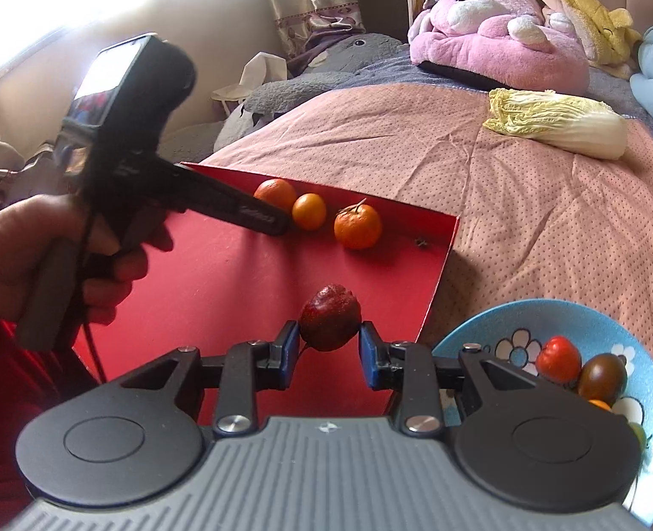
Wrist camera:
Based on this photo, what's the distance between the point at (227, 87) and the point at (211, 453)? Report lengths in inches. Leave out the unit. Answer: 57.4
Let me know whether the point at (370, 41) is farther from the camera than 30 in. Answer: yep
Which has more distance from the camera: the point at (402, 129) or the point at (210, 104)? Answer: point at (210, 104)
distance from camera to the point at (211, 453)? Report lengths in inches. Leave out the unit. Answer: 1.9
